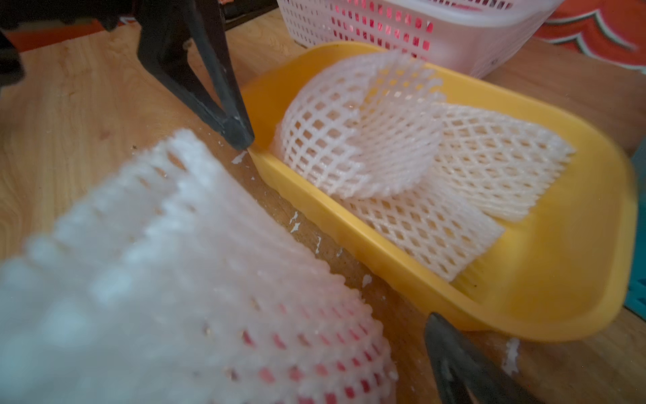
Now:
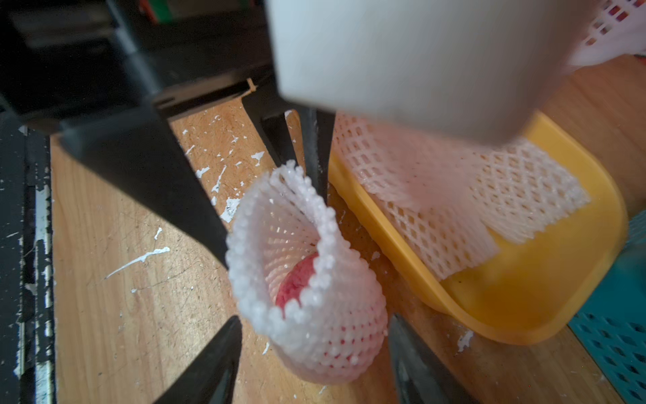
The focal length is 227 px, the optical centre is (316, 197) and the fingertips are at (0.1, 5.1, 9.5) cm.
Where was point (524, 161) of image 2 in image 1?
[490, 126]
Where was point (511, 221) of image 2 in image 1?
[502, 191]
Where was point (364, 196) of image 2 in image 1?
[329, 203]
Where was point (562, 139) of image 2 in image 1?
[517, 99]
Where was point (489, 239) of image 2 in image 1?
[486, 218]
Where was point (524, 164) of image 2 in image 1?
[491, 128]
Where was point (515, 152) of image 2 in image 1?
[478, 121]
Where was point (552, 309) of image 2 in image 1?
[597, 288]
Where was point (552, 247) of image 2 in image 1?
[560, 211]
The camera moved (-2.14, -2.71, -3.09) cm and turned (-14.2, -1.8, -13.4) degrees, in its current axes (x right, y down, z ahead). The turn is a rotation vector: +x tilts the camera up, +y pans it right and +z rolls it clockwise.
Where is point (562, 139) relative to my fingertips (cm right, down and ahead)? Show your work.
Same point in image 1: (517, 99)
Lens distortion: small
Without the rotation = (517, 99) rotated by (14.2, 1.8, 13.4) degrees = (584, 81)
Disparity in y = 81 - 139 = -58 px
Pixels from centre = 81 - 197 = -116 px
Depth = (focal length · move down - pixels from centre · move ahead) / disparity = (227 · (-2.71) - (-116) · (-3.09)) / (-58) = (-615.17 - 358.44) / (-58) = -973.61 / (-58) = 16.8 cm
Right of the camera ≈ 18.4 cm
Down from the camera ≈ -3.9 cm
Offset = (right, down, depth) - fingertips = (18.4, -3.9, 16.8) - (0.1, 5.1, 9.5) = (18.3, -9.0, 7.3) cm
Between the fingers? no
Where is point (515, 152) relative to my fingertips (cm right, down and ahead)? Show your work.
Same point in image 1: (478, 121)
Lens distortion: small
Without the rotation = (478, 121) rotated by (14.2, 1.8, 13.4) degrees = (529, 97)
Disparity in y = 97 - 152 = -55 px
Pixels from centre = 97 - 197 = -100 px
Depth = (focal length · move down - pixels from centre · move ahead) / disparity = (227 · (-2.71) - (-100) · (-3.09)) / (-55) = (-615.17 - 309) / (-55) = -924.17 / (-55) = 16.8 cm
Right of the camera ≈ 14.9 cm
Down from the camera ≈ -3.1 cm
Offset = (right, down, depth) - fingertips = (14.9, -3.1, 16.8) - (0.1, 5.1, 9.5) = (14.8, -8.2, 7.3) cm
Between the fingers? no
